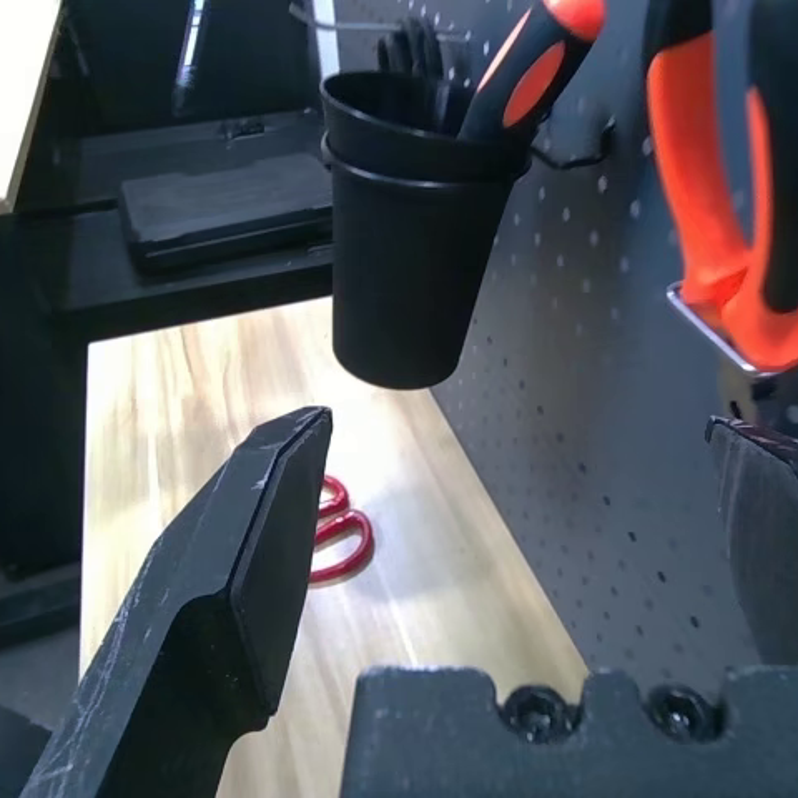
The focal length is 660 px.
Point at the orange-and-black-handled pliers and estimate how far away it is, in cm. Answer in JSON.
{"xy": [546, 49], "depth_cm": 21.2}
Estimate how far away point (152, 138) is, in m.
1.39
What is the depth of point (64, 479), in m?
1.02
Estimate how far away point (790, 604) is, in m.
0.09
